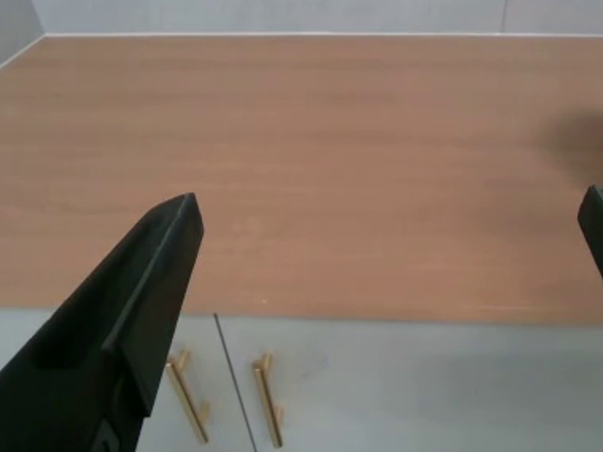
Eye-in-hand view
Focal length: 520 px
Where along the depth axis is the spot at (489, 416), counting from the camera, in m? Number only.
0.512

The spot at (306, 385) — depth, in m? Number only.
0.493

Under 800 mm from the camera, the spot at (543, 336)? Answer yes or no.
Yes.

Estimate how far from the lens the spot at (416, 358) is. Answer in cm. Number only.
44.3

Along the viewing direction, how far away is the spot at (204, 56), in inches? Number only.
32.3

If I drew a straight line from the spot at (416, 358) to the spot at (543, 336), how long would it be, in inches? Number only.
4.3

